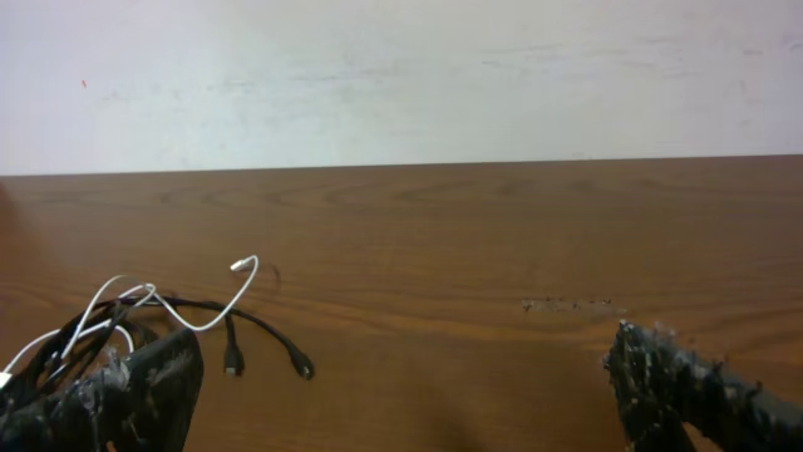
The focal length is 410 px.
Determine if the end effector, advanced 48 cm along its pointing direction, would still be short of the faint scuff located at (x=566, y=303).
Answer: nope
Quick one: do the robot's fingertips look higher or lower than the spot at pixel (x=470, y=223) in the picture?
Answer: lower
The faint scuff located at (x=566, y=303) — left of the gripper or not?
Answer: nope
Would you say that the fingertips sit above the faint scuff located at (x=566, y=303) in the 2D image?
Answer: nope
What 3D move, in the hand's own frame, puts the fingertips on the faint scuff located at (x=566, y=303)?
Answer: 13.9 cm right, 12.9 cm down, 21.0 cm forward
